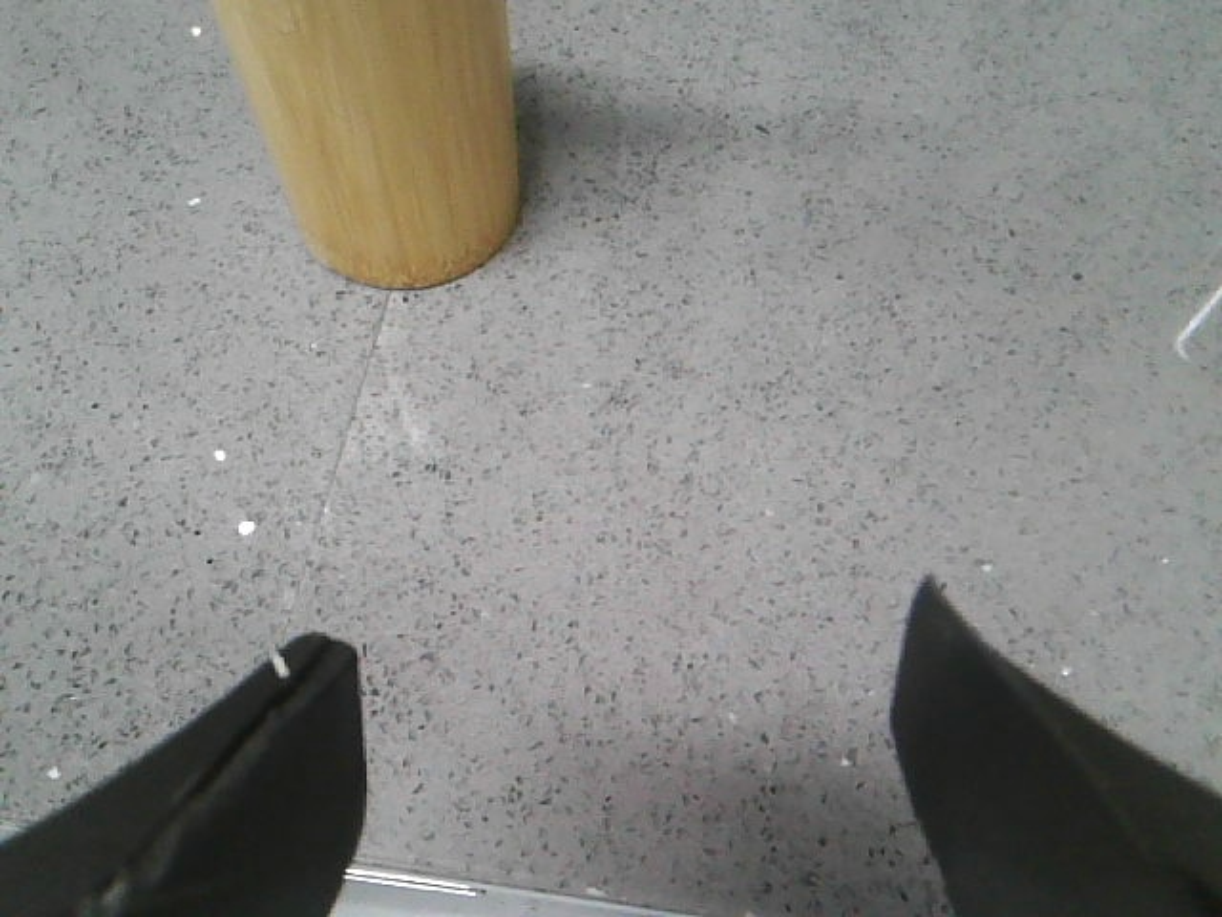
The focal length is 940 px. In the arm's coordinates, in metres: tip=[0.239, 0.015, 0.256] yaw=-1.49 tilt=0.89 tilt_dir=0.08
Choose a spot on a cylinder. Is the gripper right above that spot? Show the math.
Cylinder: at (379, 96)
Where the gripper would land: (631, 850)
Offset right in the picture ≈ -0.063 m
Offset up in the picture ≈ 0.178 m
Picture right, in the arm's axes = (cos(yaw), sin(yaw)) = (cos(-1.49), sin(-1.49)) = (0.081, -0.997)
Picture up, in the arm's axes = (-sin(yaw), cos(yaw)) = (0.997, 0.081)
Move = offset right × picture right + offset up × picture up = -0.063 × (0.081, -0.997) + 0.178 × (0.997, 0.081) = (0.172, 0.077) m
Target = tip + move = (0.239, 0.015) + (0.172, 0.077) = (0.411, 0.092) m
Distance to move = √(0.172² + 0.077²) = 0.188 m
Lined up (within 0.02 m)? 0.188 ≥ 0.02, so no
